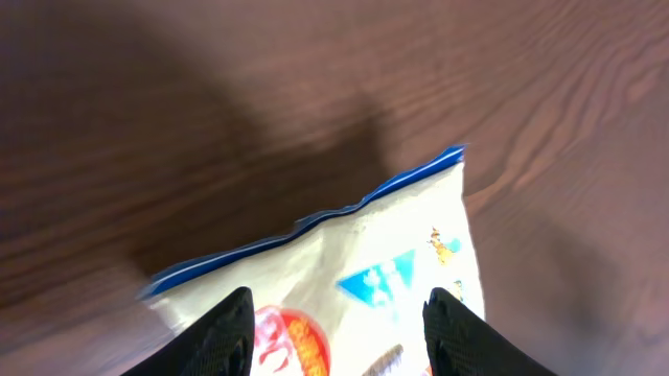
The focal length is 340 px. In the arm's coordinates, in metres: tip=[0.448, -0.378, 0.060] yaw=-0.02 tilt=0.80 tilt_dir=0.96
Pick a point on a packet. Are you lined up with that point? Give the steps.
Packet: pixel (342, 277)
Spot straight below the gripper: (298, 297)
Error right in the picture: about 0.014 m
Error up in the picture: about 0.007 m
Picture right, in the arm's axes = (cos(yaw), sin(yaw)) = (cos(-0.02), sin(-0.02)) = (1.000, -0.020)
Picture up, in the arm's axes = (-sin(yaw), cos(yaw)) = (0.020, 1.000)
Move = error right * picture right + error up * picture up = 0.014 * (1.000, -0.020) + 0.007 * (0.020, 1.000) = (0.014, 0.007) m
New position = tip + move = (0.448, -0.378) + (0.014, 0.007) = (0.462, -0.371) m
Distance to move = sqrt(0.014^2 + 0.007^2) = 0.016 m
Lined up (within 0.02 m)? 0.016 < 0.02, so yes
